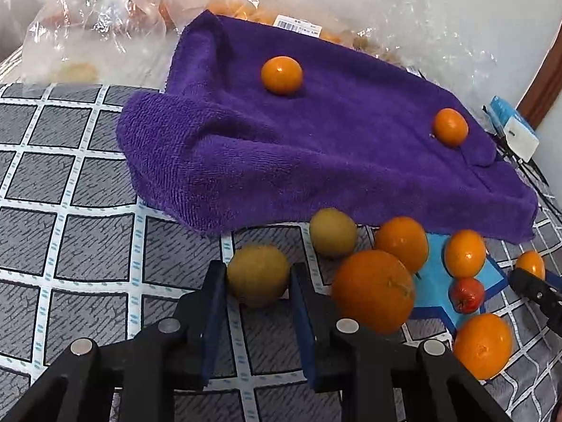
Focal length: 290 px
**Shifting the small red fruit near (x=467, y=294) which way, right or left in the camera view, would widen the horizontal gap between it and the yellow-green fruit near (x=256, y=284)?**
right

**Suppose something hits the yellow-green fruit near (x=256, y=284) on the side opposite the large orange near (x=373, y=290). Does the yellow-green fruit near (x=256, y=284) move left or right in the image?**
right

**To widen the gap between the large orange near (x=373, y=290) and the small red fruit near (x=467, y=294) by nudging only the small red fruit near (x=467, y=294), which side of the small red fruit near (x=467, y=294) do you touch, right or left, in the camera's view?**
left

